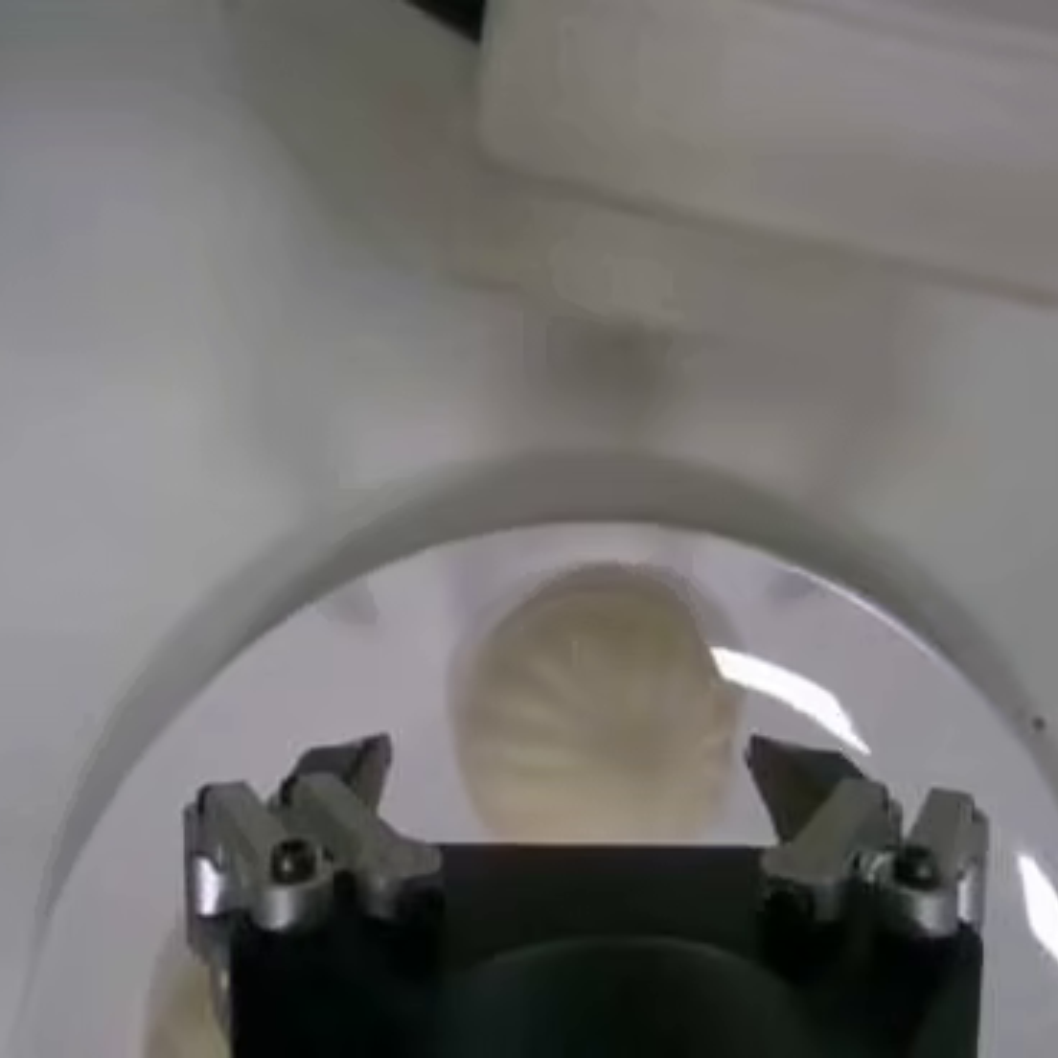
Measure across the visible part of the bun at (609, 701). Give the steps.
Actual size ≈ 8.8 cm
Endpoints: (449, 701), (740, 701)
Apparent size = 740 - 449 = 291 px
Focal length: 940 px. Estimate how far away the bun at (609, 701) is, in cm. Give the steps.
Distance from the camera = focal length × actual size / apparent size = 940 × 8.8 / 291 = 28.4 cm
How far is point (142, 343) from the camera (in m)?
0.288
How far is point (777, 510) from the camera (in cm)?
30.3
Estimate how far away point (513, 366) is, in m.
0.299
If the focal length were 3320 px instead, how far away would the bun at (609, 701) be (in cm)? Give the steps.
Distance from the camera = focal length × actual size / apparent size = 3320 × 8.8 / 291 = 100.4 cm
